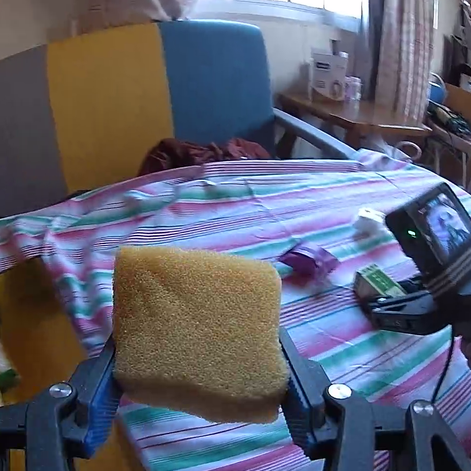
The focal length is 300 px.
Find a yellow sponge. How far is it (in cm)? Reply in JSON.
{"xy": [195, 317], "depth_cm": 9.7}
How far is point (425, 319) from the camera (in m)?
0.181
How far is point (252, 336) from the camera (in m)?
0.093
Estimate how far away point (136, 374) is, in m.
0.088
